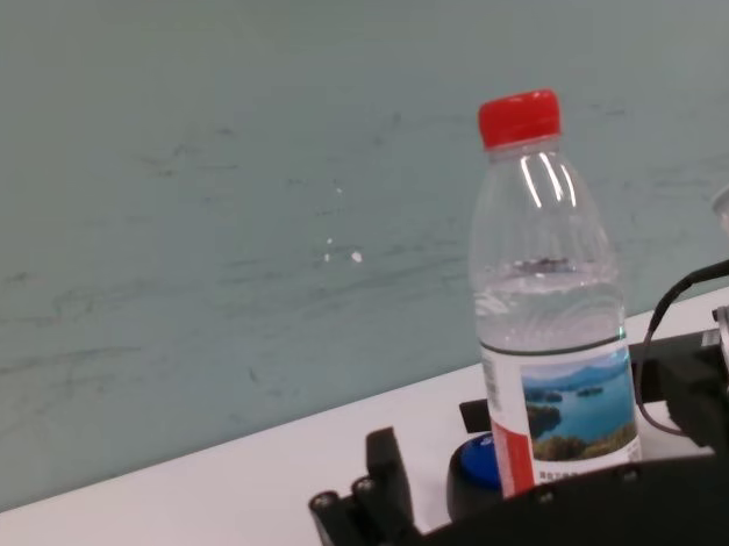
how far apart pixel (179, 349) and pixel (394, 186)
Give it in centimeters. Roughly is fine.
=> Estimated: 22 cm.
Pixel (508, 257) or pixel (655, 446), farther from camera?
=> It's pixel (655, 446).
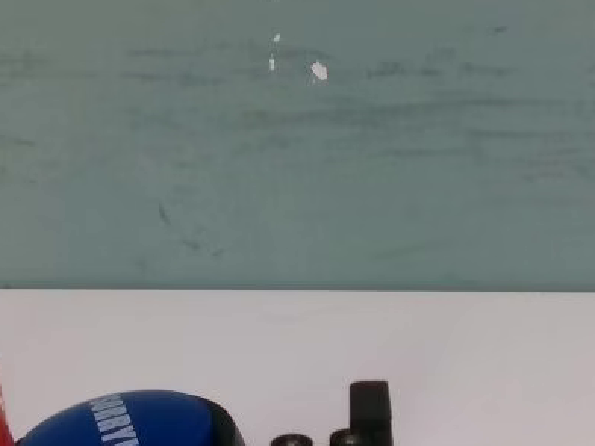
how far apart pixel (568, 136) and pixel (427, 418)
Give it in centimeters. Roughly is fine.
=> Estimated: 17 cm.
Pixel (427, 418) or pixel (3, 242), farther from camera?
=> It's pixel (3, 242).
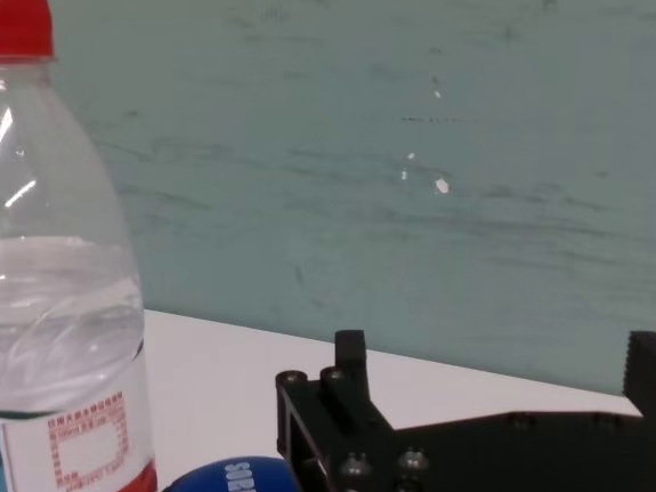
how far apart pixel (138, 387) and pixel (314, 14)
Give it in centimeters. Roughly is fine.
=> Estimated: 32 cm.
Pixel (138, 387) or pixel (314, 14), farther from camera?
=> It's pixel (314, 14).
